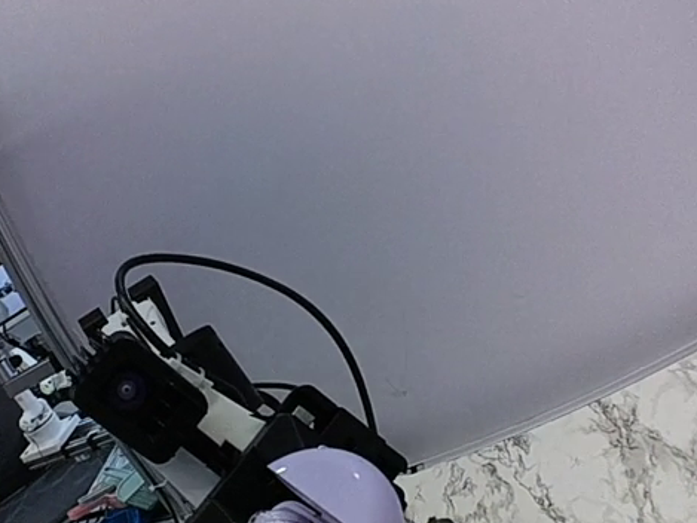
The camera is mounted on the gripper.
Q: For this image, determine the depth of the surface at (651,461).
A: 47.9 centimeters
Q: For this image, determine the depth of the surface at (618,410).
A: 57.3 centimeters
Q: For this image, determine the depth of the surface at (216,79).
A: 54.2 centimeters
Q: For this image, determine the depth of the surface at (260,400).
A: 28.0 centimeters
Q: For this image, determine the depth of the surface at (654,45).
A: 53.8 centimeters
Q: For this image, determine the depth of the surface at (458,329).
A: 64.8 centimeters
